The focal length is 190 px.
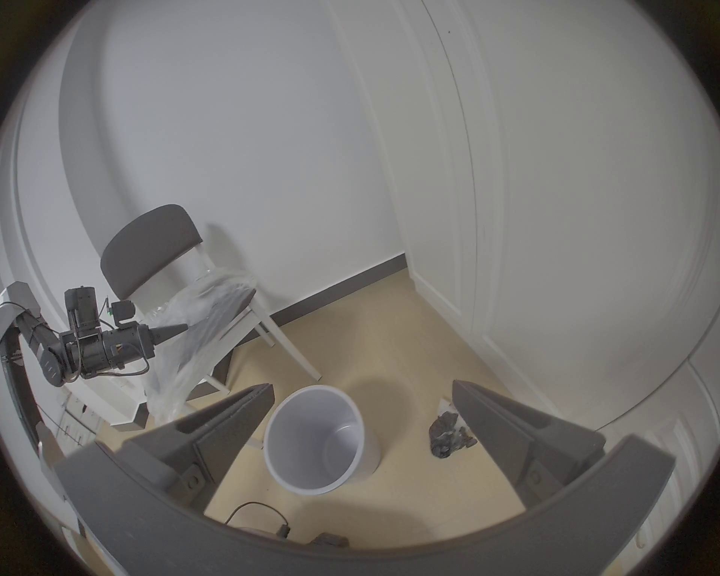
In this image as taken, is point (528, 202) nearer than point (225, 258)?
Yes

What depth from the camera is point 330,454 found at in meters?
0.46

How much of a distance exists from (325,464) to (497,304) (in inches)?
24.38

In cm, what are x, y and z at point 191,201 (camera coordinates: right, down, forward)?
(-69.9, -36.5, 59.7)

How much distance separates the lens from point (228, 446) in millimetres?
50

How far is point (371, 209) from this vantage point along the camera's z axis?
0.86 metres

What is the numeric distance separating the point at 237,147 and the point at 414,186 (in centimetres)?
68.3

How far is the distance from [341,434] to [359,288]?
0.72 m

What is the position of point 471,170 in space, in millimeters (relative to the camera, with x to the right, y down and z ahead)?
(193, -206, 274)

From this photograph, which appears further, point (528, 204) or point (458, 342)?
point (458, 342)

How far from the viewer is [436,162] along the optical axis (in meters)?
0.35

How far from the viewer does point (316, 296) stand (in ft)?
3.30

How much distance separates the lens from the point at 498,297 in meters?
0.36

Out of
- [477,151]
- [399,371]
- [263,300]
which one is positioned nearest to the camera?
[477,151]

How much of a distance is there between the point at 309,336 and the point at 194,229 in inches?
26.55

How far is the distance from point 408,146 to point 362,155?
1.307ft

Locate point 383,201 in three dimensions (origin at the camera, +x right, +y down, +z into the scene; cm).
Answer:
(10.9, -40.9, 85.4)

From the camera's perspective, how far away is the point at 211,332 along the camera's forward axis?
375 millimetres

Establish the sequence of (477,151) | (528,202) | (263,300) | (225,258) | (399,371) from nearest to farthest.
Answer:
(528,202), (477,151), (399,371), (225,258), (263,300)

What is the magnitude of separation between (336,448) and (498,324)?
1.825 ft

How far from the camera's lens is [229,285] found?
1.522 ft

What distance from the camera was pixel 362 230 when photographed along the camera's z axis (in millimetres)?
900

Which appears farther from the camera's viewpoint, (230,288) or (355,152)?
(355,152)
